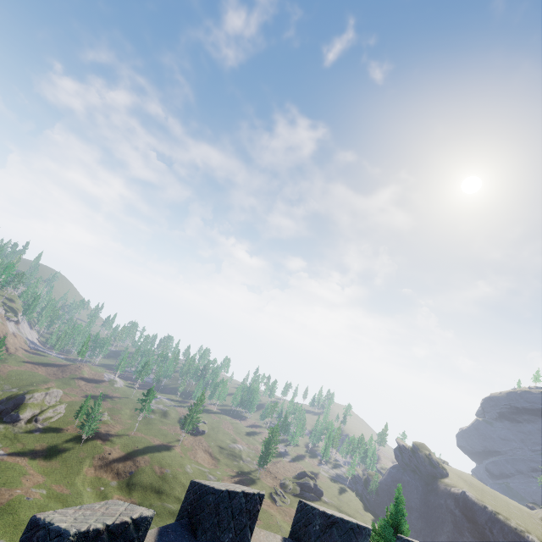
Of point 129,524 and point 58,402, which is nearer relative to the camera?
point 129,524

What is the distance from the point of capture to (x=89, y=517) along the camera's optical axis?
4.16m

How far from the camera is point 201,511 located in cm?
579

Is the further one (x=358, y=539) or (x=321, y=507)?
(x=321, y=507)

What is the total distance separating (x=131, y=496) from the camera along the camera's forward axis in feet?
174

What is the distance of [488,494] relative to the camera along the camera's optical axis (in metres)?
77.9

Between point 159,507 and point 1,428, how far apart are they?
3537 centimetres

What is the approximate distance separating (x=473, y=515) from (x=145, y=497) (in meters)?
79.2

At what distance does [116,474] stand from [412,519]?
7885cm

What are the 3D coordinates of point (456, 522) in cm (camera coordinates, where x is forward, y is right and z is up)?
(6975, 4763, -6485)

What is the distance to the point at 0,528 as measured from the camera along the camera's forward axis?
34.0 m

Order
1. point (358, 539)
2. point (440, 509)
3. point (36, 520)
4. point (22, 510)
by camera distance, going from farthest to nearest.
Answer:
point (440, 509)
point (22, 510)
point (358, 539)
point (36, 520)

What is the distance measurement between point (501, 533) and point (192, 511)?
3817 inches

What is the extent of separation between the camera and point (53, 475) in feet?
161

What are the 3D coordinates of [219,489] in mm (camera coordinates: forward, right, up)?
(5844, -1105, -4702)

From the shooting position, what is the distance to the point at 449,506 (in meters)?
72.8

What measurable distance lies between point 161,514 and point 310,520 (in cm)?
6097

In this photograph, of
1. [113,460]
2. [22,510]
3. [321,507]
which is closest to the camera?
[321,507]

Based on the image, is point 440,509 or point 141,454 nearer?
point 141,454

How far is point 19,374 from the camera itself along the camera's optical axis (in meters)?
77.4

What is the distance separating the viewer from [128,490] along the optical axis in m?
54.2

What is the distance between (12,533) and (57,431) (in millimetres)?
29470

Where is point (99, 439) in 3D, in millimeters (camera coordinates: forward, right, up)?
(62031, -39254, -38673)
